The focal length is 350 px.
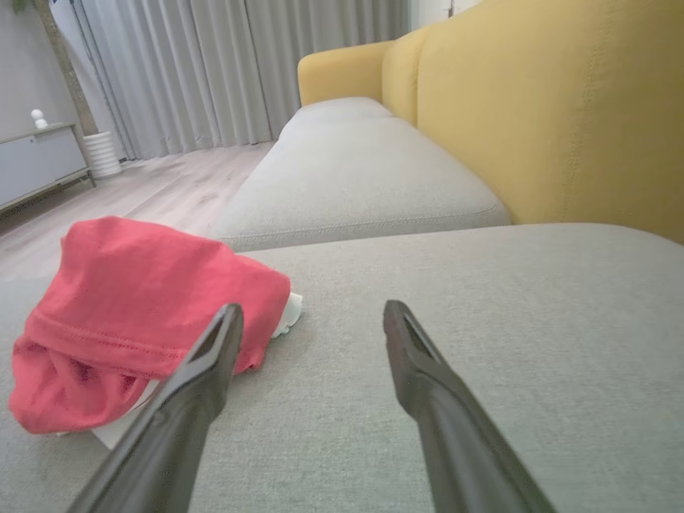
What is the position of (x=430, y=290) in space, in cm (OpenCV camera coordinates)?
(8.0, 3.1, 32.6)

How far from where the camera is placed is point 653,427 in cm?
19.7

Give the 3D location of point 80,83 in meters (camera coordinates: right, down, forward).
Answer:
(-2.319, -1.552, 2.967)

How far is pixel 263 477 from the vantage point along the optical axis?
0.181 meters

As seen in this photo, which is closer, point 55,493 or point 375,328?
point 55,493

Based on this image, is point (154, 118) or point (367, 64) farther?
point (154, 118)

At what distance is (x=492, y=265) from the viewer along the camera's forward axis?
0.364 metres

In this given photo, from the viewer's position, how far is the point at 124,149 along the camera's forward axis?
3.652 m

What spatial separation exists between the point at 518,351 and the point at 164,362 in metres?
0.239

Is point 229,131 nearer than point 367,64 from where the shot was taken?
No

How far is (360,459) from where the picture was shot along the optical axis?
0.188 metres

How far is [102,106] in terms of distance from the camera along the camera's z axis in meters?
3.381

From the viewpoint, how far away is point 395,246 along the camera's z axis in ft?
1.414

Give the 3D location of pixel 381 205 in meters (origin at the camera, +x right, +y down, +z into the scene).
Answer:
(0.068, -0.088, 0.630)

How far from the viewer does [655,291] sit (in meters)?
0.310

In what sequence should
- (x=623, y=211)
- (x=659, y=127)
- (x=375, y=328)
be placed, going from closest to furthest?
(x=375, y=328), (x=659, y=127), (x=623, y=211)

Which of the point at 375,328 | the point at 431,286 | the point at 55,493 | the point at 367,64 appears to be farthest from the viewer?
the point at 367,64

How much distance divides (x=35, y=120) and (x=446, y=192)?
3165 millimetres

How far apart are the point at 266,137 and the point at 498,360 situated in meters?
3.759

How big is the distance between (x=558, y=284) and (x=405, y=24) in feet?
11.979

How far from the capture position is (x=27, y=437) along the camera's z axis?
0.679ft

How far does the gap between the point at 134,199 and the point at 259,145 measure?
4.844ft

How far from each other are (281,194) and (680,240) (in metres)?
0.658
